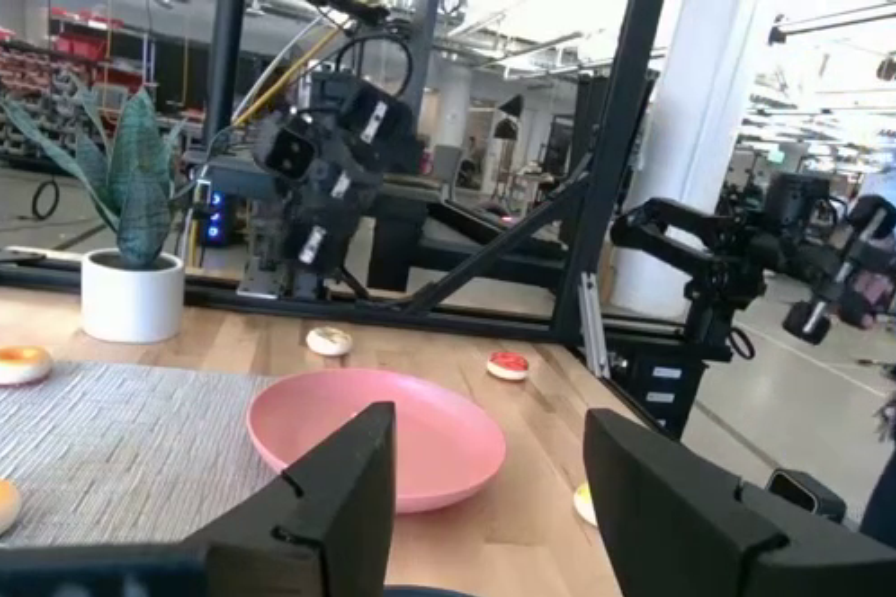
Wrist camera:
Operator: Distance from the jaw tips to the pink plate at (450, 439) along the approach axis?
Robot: 11.5 in
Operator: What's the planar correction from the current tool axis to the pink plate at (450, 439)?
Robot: 0.3 in to the left; 6.8 in down
